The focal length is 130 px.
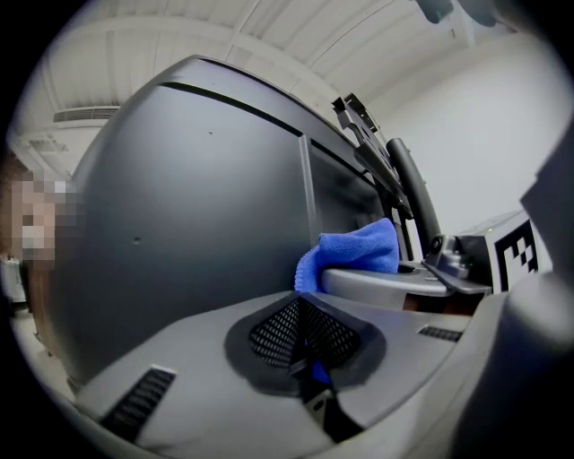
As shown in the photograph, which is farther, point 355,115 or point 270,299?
point 355,115

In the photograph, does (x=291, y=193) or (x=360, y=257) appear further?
(x=291, y=193)

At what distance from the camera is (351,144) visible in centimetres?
38.3

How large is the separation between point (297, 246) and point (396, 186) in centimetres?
22.1

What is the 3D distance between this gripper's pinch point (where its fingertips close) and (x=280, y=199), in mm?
96

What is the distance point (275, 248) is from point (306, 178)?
4.34 inches

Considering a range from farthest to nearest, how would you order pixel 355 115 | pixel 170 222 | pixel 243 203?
pixel 355 115 > pixel 243 203 > pixel 170 222

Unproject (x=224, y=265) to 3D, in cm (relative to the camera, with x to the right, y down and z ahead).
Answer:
(-5.3, 3.0, 9.9)

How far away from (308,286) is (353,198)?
8.83 inches

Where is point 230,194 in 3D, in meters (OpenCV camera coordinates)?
(-0.055, -0.031, 0.116)

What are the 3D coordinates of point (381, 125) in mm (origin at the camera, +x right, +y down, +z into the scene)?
(844, -955, 939)

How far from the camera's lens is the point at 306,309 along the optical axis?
0.313 ft

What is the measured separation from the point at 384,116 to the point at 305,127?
138.3 centimetres

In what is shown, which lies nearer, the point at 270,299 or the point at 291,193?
the point at 270,299

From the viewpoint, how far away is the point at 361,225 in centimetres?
24.1

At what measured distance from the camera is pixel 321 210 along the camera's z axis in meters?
0.188

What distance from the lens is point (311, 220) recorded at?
16.8cm

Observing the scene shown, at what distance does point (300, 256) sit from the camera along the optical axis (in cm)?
14.6

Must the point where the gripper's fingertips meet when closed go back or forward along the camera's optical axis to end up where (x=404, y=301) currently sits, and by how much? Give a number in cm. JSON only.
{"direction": "back", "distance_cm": 4.1}

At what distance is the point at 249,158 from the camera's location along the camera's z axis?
0.137 meters

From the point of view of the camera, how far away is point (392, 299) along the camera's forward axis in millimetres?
73

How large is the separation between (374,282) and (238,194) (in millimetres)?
134

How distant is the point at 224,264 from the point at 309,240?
9.7 cm

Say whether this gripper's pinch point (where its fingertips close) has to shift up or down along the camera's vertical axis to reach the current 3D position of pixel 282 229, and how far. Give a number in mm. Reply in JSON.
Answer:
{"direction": "up", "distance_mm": 52}

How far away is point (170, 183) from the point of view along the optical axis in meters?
0.086

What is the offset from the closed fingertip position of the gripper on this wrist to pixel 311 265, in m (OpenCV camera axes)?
(0.010, -0.021, 0.004)

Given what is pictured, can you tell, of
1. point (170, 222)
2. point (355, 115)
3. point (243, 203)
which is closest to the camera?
point (170, 222)
